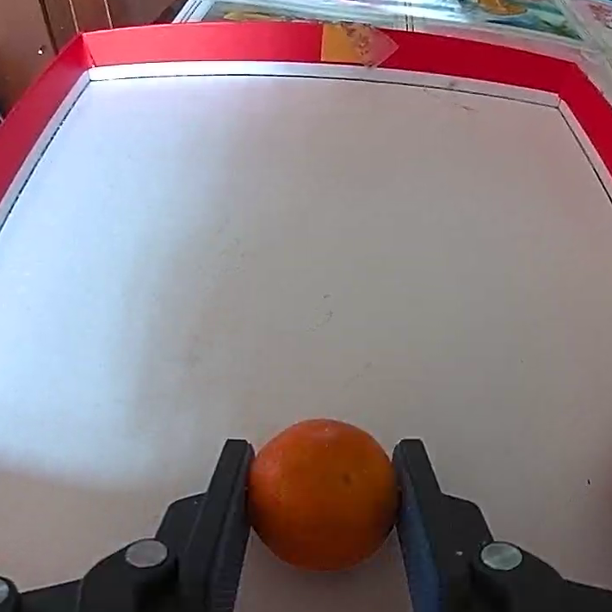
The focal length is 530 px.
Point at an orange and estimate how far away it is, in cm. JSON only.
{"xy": [323, 488], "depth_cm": 9.7}
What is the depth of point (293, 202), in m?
0.187
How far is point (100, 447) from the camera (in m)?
0.129
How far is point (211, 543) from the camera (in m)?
0.081
